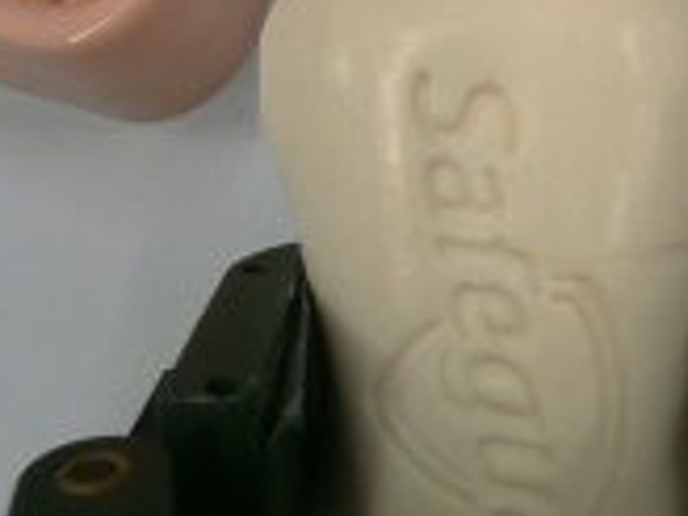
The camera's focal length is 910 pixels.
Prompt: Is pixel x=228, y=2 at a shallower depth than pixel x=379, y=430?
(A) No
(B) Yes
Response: A

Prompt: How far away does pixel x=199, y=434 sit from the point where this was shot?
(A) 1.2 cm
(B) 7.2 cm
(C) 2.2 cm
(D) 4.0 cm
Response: B

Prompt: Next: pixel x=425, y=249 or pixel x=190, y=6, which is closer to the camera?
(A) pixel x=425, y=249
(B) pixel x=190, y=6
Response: A

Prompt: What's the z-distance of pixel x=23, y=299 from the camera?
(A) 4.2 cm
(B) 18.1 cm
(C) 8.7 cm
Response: B

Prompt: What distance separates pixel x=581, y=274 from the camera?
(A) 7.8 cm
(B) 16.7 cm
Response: A

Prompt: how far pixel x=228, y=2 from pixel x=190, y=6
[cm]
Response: 1.1 cm.

